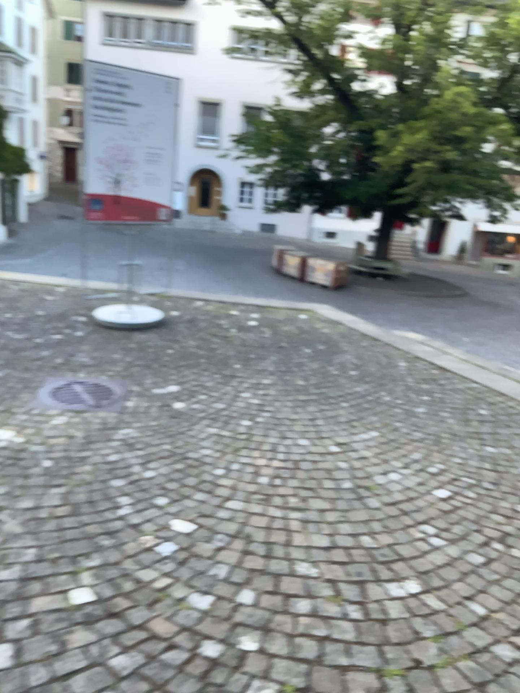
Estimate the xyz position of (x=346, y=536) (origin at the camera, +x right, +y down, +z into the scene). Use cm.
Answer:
(36, 82, 243)

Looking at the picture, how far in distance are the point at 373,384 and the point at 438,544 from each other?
7.04 feet

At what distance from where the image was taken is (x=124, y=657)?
1.68m

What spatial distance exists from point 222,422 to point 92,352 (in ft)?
5.38

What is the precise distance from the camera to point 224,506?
8.51 ft

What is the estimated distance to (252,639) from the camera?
70.5 inches

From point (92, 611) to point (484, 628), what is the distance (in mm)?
1301

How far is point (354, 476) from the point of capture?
300cm

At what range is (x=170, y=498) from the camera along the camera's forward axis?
2.63 m

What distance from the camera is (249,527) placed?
7.97 ft

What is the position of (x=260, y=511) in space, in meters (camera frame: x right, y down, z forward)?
(0.00, 0.76, 2.57)

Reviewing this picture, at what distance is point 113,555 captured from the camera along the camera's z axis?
85.1 inches

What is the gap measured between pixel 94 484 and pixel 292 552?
991 mm

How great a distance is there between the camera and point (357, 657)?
1766mm

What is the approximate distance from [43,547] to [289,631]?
963 mm

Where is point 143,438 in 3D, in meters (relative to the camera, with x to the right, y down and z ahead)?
(-0.64, 0.56, 3.27)

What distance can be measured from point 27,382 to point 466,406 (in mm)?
3089

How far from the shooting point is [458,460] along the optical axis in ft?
10.8
